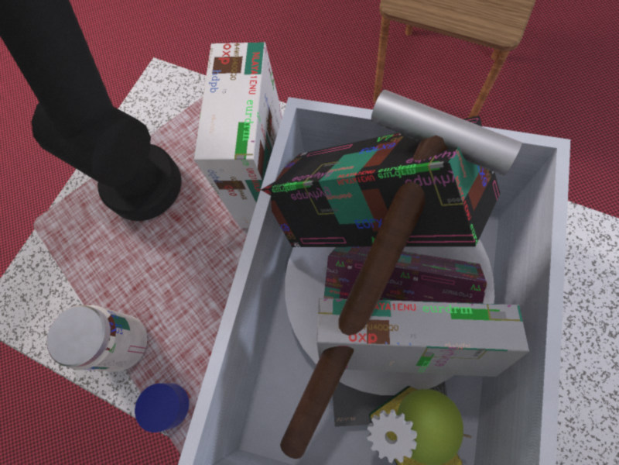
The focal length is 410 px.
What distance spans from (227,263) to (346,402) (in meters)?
0.244

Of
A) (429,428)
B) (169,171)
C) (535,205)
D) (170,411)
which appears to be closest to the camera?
(429,428)

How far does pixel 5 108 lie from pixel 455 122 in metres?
2.203

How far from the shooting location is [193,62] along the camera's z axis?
73.73 inches

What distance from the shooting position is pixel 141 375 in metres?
0.546

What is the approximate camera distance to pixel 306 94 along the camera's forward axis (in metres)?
1.765

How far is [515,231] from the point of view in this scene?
497 millimetres

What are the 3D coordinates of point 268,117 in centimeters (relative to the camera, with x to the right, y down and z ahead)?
(-4.8, -13.5, 48.6)

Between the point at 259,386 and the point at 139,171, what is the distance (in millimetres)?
325

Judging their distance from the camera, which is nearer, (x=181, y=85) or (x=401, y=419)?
(x=401, y=419)

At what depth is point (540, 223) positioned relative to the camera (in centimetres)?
42.7

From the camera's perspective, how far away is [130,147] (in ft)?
1.652

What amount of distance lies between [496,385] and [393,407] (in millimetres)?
119

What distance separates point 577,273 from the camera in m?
0.546

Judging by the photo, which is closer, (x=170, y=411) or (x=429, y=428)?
(x=429, y=428)

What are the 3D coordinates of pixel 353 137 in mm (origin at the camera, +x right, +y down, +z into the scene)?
(52, -113, 493)

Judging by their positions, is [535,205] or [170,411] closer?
[535,205]

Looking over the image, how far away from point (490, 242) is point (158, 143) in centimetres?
52.3

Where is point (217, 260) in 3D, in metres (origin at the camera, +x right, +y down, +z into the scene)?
(-0.131, 0.039, 0.592)

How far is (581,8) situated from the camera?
5.912 feet

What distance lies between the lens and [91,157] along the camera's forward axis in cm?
45.9

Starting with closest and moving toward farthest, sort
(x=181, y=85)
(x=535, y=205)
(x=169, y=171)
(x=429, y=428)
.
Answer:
(x=429, y=428)
(x=535, y=205)
(x=169, y=171)
(x=181, y=85)

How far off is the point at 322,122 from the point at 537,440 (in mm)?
371
